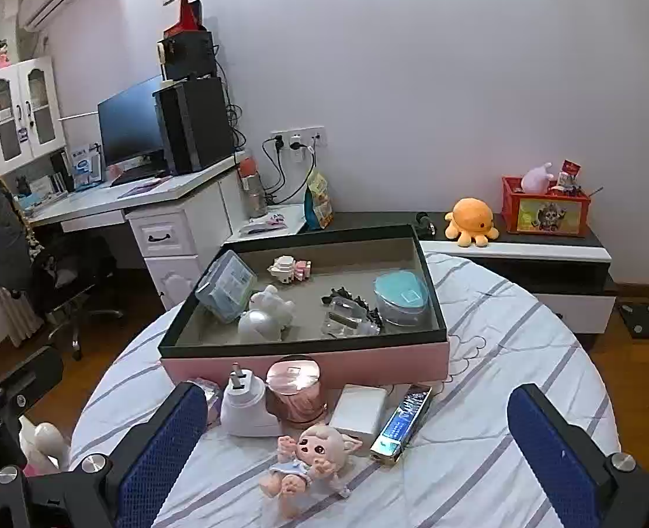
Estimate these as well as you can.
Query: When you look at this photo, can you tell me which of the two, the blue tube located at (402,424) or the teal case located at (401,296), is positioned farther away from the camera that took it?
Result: It's the teal case.
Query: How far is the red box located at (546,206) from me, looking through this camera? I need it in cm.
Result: About 112.6 cm.
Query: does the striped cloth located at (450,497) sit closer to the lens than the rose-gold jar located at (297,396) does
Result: Yes
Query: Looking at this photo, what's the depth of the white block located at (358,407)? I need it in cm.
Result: Depth: 28.2 cm.
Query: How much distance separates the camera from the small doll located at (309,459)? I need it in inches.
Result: Close to 9.1 in.
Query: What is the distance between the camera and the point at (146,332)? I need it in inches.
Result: Around 18.0 in.
